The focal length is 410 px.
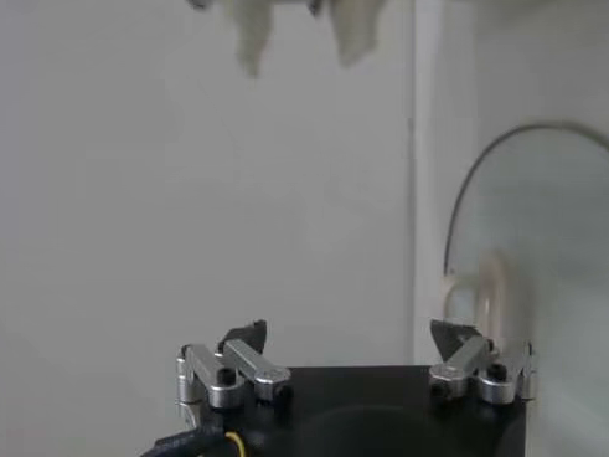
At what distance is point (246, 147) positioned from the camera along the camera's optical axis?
524 mm

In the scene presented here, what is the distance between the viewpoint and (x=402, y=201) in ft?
1.777

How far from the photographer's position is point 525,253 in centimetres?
28.1

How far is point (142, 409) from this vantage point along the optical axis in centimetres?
57.5

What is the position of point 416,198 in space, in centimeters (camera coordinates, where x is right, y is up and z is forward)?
(14.5, 3.9, 52.2)

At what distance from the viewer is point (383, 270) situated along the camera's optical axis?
55.5cm

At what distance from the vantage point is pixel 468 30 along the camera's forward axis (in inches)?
14.09

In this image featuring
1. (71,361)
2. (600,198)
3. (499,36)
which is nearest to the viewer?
(600,198)

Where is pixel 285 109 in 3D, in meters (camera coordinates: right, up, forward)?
(-0.023, 0.149, 0.519)

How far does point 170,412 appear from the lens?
1.896ft

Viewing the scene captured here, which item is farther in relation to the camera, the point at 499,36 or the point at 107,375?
the point at 107,375

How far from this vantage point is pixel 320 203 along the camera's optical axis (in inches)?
21.19

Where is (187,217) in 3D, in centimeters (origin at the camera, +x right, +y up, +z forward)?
(-15.0, 1.3, 53.5)

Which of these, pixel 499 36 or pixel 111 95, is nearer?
pixel 499 36

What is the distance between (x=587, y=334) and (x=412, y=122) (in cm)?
36.1

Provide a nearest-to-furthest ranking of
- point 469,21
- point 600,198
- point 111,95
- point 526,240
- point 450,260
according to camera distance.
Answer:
point 600,198
point 526,240
point 469,21
point 450,260
point 111,95

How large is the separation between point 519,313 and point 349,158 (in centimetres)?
30.4

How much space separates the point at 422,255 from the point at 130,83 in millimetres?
416

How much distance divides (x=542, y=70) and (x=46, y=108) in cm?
53.1

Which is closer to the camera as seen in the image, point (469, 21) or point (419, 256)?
point (469, 21)

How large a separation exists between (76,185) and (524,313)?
20.35 inches

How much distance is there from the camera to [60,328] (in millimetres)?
553

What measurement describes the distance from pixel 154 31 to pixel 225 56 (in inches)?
3.42
